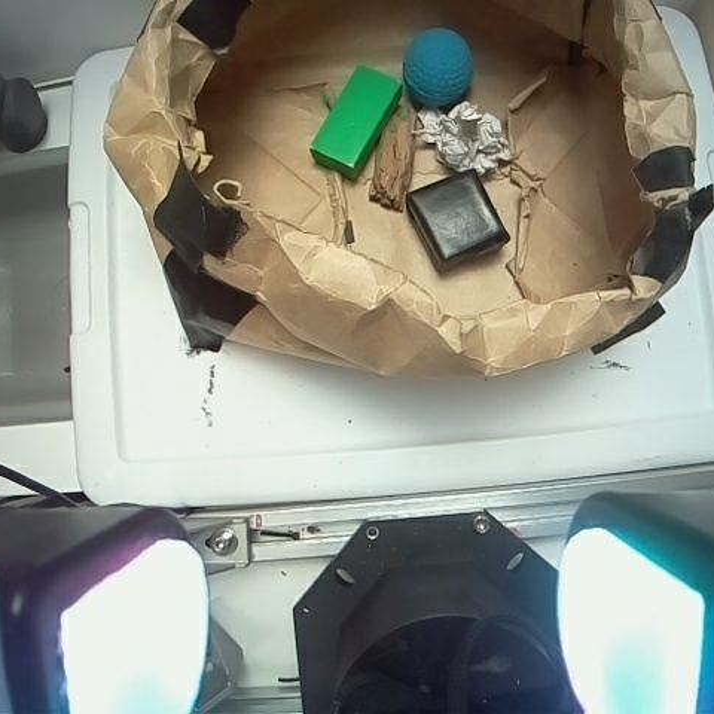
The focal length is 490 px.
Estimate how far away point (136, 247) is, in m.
0.300
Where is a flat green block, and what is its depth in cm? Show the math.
Position in the image: (356, 121)
Edges: (329, 168), (382, 73)
Apparent size = sqrt((382 - 329)^2 + (168 - 73)^2) = 109 px
True size ≈ 6.5 cm
Distance = focal length * true size / apparent size = 490 * 6.5 / 109 = 29.2 cm
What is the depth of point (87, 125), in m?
0.306
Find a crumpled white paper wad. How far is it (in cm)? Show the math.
Position in the image: (464, 137)
Edges: (435, 146), (503, 132)
Apparent size = sqrt((503 - 435)^2 + (146 - 132)^2) = 69 px
True size ≈ 4.2 cm
Distance = focal length * true size / apparent size = 490 * 4.2 / 69 = 29.8 cm
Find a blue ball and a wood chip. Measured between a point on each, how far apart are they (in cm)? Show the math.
Blue ball: at (438, 67), depth ≈ 28.0 cm
Wood chip: at (393, 170), depth ≈ 28.9 cm
Gap in the image plane ≈ 6.4 cm
Depth gap = 28.9 - 28.0 = 0.9 cm
Distance = sqrt(gap in the image plane^2 + depth gap^2) = sqrt(6.4^2 + 0.9^2) = 6.5 cm
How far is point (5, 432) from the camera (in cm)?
30.7
